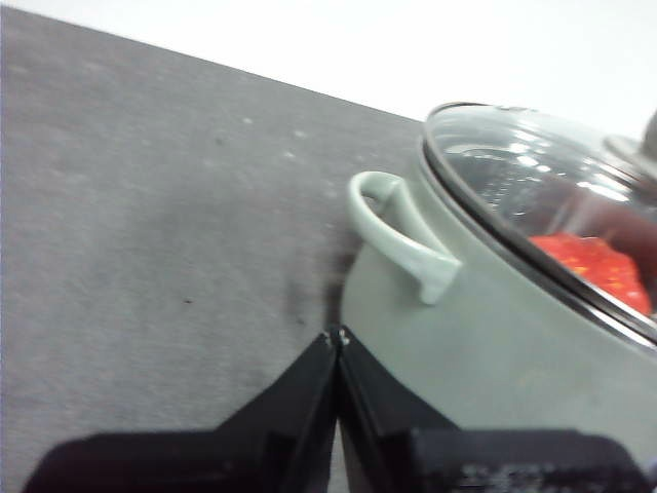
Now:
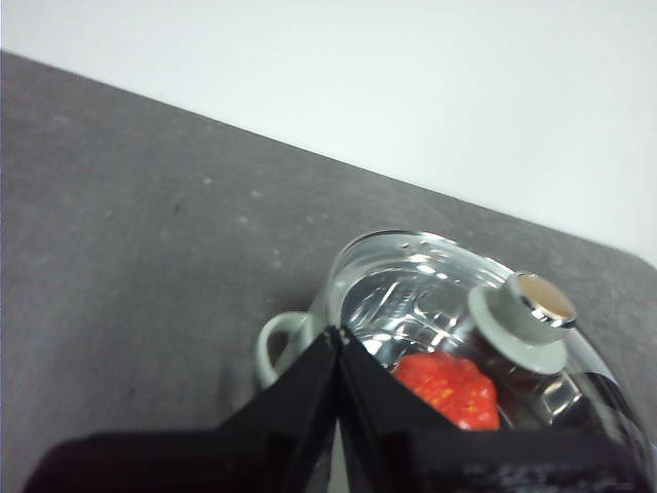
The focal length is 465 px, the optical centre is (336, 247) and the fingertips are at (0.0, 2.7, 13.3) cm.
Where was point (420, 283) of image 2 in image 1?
[516, 178]
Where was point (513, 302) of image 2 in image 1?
out of view
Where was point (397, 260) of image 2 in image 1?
[489, 147]
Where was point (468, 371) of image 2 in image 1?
[600, 248]
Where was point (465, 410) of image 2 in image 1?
[608, 286]
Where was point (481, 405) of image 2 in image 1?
[626, 281]
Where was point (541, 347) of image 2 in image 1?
out of view
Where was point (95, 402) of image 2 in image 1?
[147, 309]
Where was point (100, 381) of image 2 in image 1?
[150, 289]
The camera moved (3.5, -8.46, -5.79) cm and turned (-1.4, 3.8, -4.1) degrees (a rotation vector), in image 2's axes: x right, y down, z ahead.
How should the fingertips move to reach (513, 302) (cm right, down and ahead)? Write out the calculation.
Same point in image 1: out of view, so can't triangulate
Depth by eye ~ 27.9 cm
Right of the camera = (x - centre x) * depth / focal length = (513 - 336) * 27.9 / 465 = 10.6 cm
Down from the camera = (y - centre y) * depth / focal length = (302 - 247) * 27.9 / 465 = 3.3 cm
Offset = (right, down, depth) - fingertips = (10.6, 3.3, 27.9) - (0.0, 2.7, 13.3) = (10.6, 0.6, 14.6) cm
Between the fingers? no
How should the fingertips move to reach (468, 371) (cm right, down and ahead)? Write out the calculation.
Same point in image 1: (600, 248)
Lens distortion: small
Corrected for the turn = (600, 248) rotated by (1.4, -3.8, 4.1) degrees = (560, 254)
Parallax in y = 254 - 371 = -117 px
Pixels from centre = 254 - 247 = 7 px
Depth = (focal length * move down - pixels from centre * move ahead) / parallax = (465 * (-8.46) - 7 * (-5.79)) / (-117) = (-3933.9 - (-40.53)) / (-117) = -3893.37 / (-117) = 33.3 cm
Right of the camera = (x - centre x) * depth / focal length = (468 - 336) * 33.3 / 465 = 9.5 cm
Down from the camera = (y - centre y) * depth / focal length = (371 - 247) * 33.3 / 465 = 8.9 cm
Offset = (right, down, depth) - fingertips = (9.5, 8.9, 33.3) - (0.0, 2.7, 13.3) = (9.5, 6.2, 20.0) cm
Between the fingers? no
